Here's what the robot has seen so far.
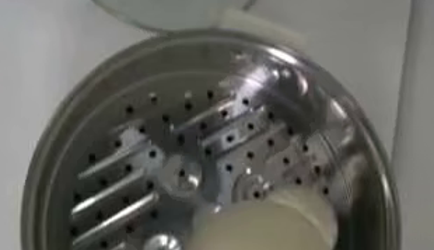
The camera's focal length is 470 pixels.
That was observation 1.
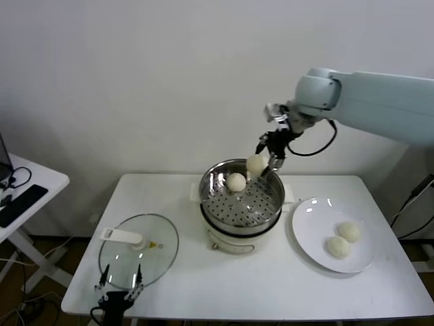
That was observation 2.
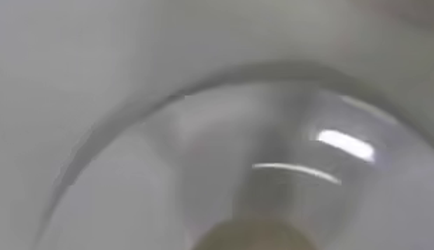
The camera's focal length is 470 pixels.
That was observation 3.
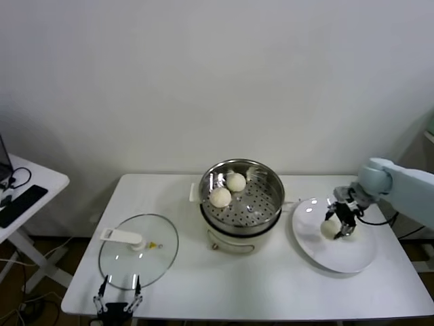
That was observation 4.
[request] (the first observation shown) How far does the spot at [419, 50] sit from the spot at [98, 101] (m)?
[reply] about 0.509 m
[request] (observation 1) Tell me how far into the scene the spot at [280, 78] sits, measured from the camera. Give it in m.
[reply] about 0.430 m
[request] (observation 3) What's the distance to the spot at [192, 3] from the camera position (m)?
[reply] about 0.335 m
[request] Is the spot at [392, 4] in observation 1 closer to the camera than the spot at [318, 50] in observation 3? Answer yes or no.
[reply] no
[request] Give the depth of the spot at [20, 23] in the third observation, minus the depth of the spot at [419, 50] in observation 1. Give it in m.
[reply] -0.370 m
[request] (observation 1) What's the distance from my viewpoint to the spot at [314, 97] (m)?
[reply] about 0.423 m
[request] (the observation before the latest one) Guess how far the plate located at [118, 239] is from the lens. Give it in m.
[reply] about 0.299 m
